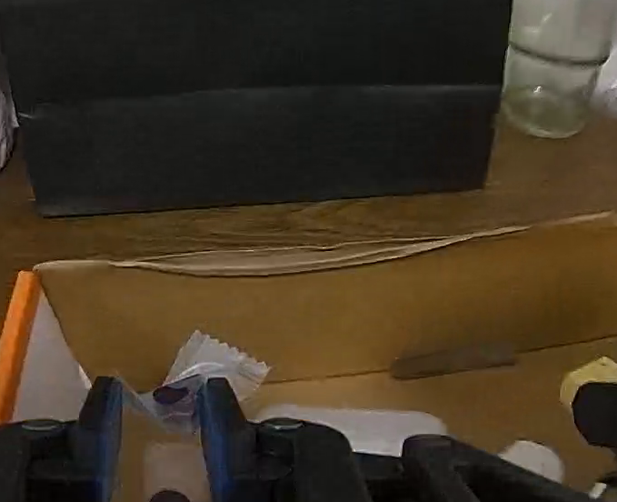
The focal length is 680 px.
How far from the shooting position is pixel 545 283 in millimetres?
258

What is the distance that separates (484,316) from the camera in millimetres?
264

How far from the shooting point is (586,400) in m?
0.182

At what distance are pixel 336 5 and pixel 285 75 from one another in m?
0.044

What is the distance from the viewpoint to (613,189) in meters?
0.381

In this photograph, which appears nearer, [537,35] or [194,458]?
[194,458]

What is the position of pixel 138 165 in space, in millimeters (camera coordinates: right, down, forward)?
(-87, -44, 341)

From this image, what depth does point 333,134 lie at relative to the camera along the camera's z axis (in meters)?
0.346

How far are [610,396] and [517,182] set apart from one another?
22.9 centimetres

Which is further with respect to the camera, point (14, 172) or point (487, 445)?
point (14, 172)

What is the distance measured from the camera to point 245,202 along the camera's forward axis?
363 millimetres

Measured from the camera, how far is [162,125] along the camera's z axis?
0.331 meters

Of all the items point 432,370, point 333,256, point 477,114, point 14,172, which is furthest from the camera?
point 14,172

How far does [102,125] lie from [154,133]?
0.087ft

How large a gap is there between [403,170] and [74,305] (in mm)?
198

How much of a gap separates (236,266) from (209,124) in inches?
4.97

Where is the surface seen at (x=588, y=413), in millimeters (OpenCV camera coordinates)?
(83, 46, 182)

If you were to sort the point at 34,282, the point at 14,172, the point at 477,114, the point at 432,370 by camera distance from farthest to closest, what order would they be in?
1. the point at 14,172
2. the point at 477,114
3. the point at 432,370
4. the point at 34,282

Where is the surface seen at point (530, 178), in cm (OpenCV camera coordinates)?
(13.3, -4.1, 38.8)

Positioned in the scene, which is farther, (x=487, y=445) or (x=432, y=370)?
(x=432, y=370)

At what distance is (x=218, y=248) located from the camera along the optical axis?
343 mm

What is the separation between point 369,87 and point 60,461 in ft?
0.894

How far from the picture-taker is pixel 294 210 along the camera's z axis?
1.189ft
